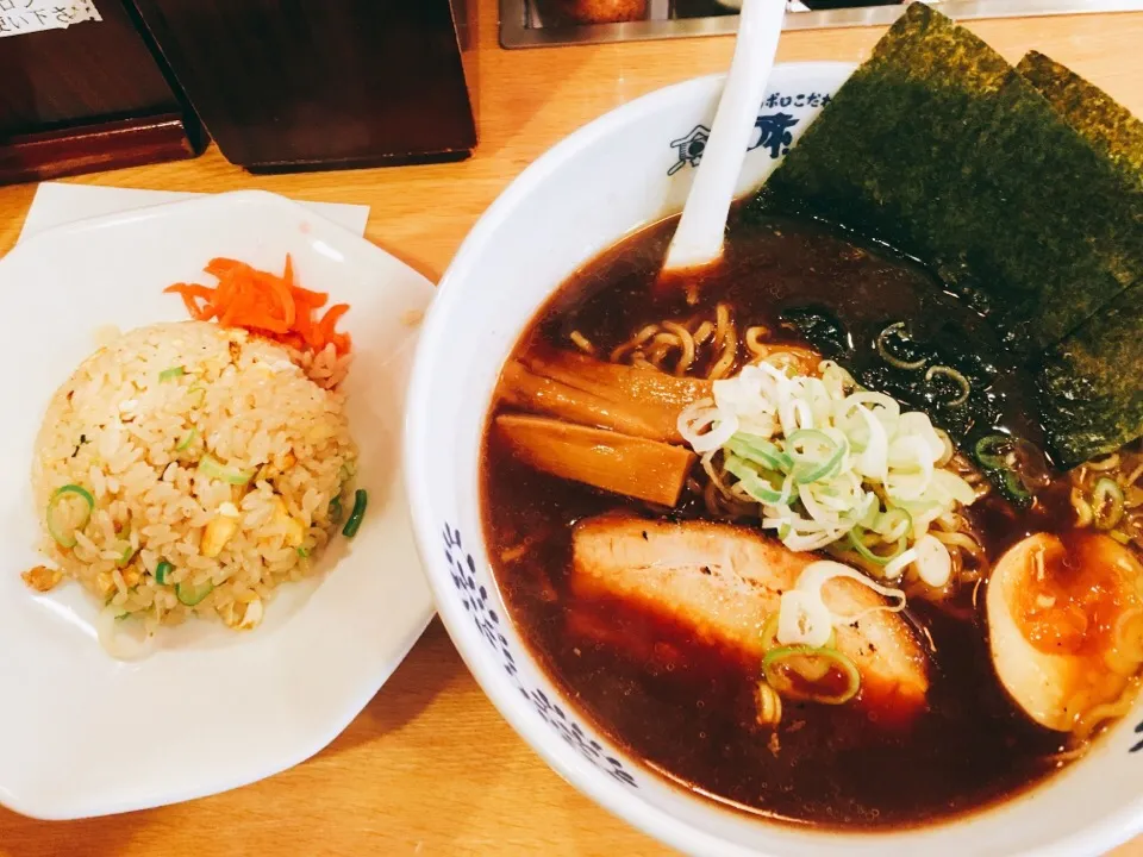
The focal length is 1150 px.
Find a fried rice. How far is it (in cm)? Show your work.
Pixel: (192, 471)
Edges: (42, 540), (344, 402)
Size in the image = sqrt((344 - 42)^2 + (540 - 402)^2) = 332 px
True size: about 9.5 cm
Distance from the camera = focal length * true size / size in the image = 1150 * 9.5 / 332 = 32.9 cm
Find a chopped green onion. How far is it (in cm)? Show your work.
Pixel: (810, 673)
Edges: (762, 664), (860, 682)
Size in the image = sqrt((860 - 762)^2 + (682 - 664)^2) = 100 px
True size: about 2.3 cm
Distance from the camera = focal length * true size / size in the image = 1150 * 2.3 / 100 = 26.4 cm
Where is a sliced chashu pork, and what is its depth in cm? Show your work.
Pixel: (739, 596)
Edges: (575, 532), (925, 664)
Size in the image = sqrt((925 - 575)^2 + (664 - 532)^2) = 374 px
True size: about 9.1 cm
Distance from the camera = focal length * true size / size in the image = 1150 * 9.1 / 374 = 28.0 cm
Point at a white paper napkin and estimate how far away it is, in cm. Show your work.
Pixel: (129, 199)
Edges: (33, 204), (367, 213)
Size in the image = sqrt((367 - 33)^2 + (213 - 204)^2) = 334 px
True size: about 11.1 cm
Distance from the camera = focal length * true size / size in the image = 1150 * 11.1 / 334 = 38.2 cm
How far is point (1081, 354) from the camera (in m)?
0.29
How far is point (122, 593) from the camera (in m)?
0.31
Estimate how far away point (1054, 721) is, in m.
0.26
